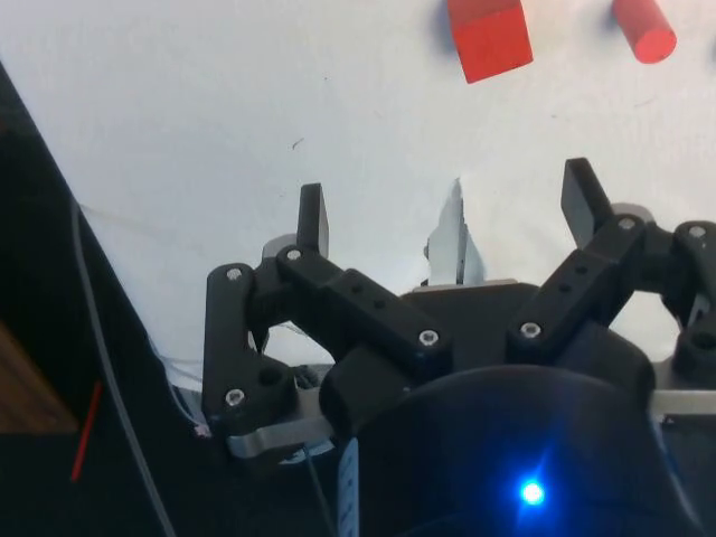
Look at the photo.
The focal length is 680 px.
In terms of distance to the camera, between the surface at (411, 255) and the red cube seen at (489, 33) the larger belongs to the surface at (411, 255).
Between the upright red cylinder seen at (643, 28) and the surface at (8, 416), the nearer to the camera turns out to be the upright red cylinder seen at (643, 28).
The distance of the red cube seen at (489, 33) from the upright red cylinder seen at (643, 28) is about 10.4 centimeters.
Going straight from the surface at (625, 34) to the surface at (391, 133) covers 20.2 centimeters.
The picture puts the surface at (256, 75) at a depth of 55.8 centimeters.
